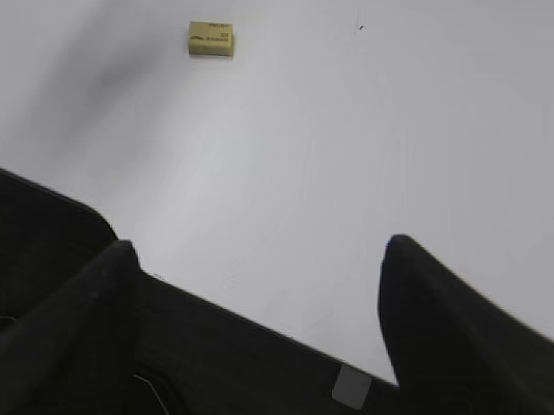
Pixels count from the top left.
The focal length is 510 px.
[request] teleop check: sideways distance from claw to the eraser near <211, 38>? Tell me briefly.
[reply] Just about 1.3 inches left.
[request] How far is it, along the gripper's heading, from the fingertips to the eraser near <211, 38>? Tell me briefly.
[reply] 10.8 inches.
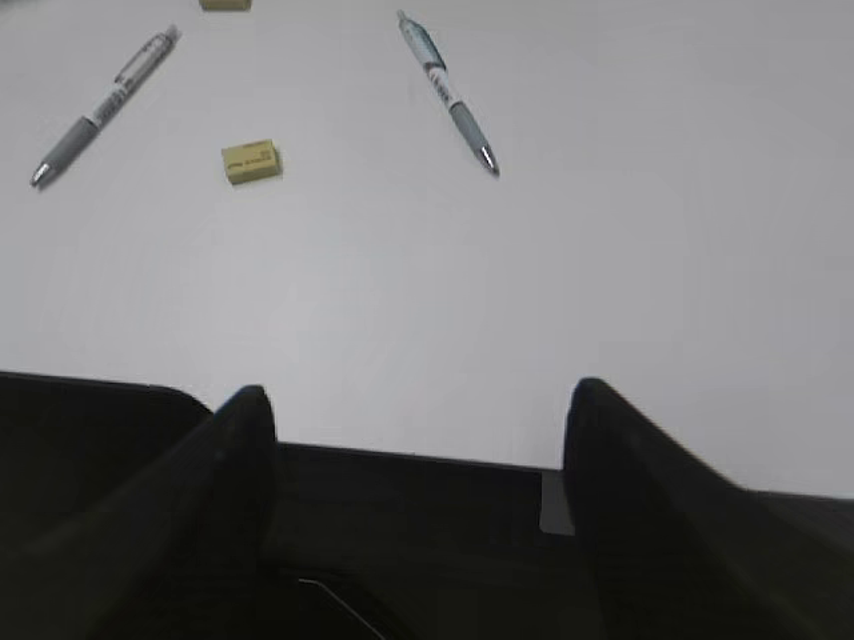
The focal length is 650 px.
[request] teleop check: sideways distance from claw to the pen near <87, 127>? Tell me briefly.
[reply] Just about 8.2 inches left.
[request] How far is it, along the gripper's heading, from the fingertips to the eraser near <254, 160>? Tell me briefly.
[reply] 12.1 inches.
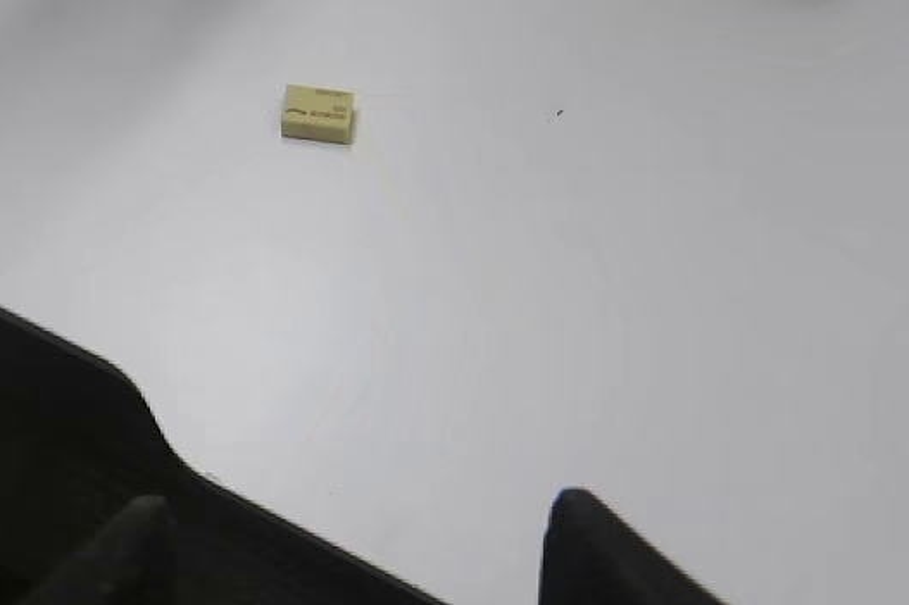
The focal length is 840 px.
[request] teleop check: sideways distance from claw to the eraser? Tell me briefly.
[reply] Just about 0.7 inches left.
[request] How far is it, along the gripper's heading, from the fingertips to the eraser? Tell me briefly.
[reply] 11.7 inches.
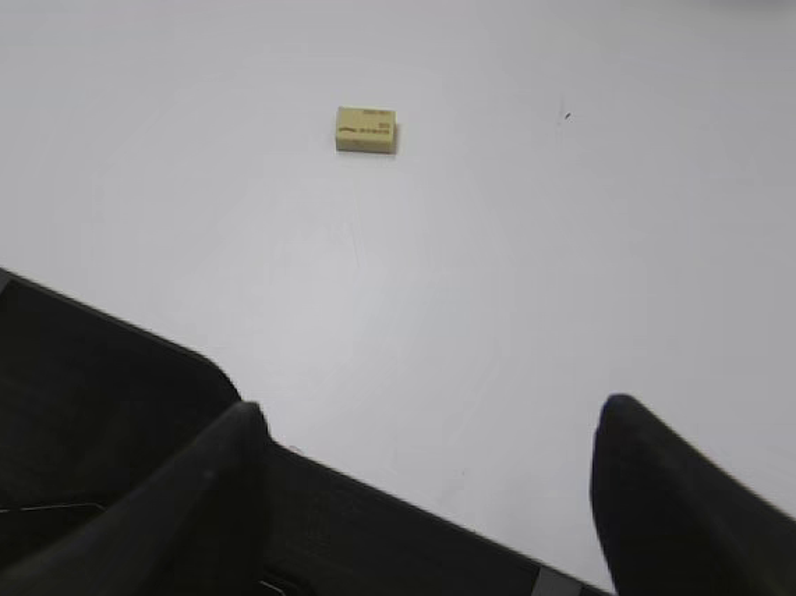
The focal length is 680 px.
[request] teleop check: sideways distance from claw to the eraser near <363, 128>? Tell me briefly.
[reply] Just about 1.4 inches left.
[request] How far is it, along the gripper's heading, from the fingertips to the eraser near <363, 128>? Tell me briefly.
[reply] 10.8 inches.
